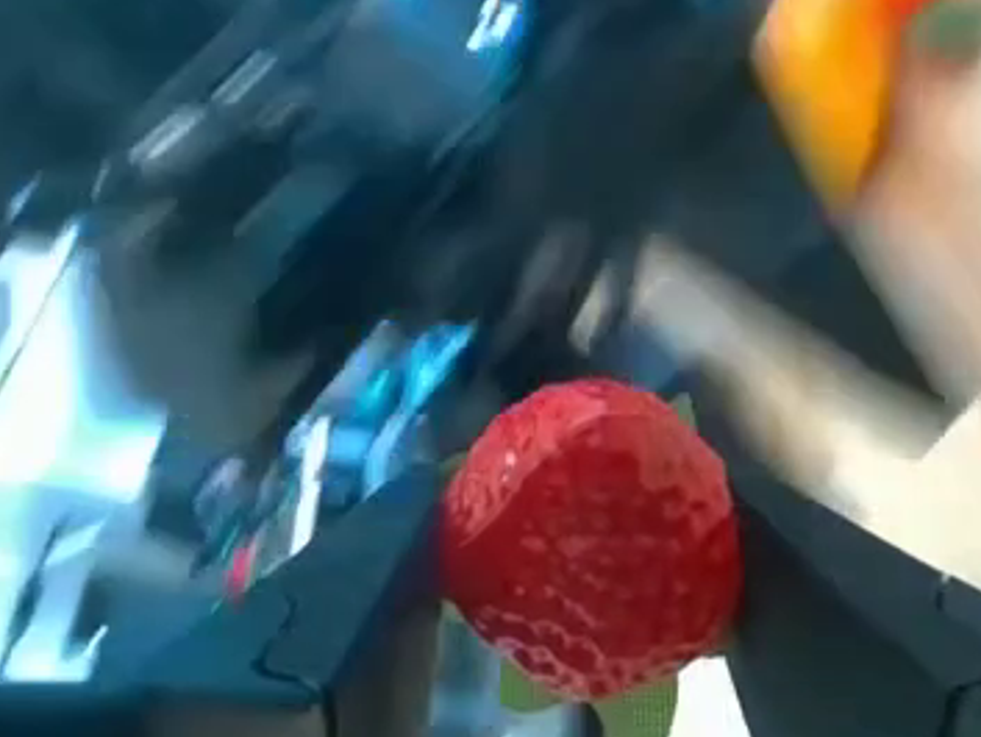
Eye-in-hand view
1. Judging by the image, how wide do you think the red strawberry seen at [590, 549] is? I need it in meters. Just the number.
0.030
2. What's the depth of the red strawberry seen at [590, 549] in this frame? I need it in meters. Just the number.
0.087
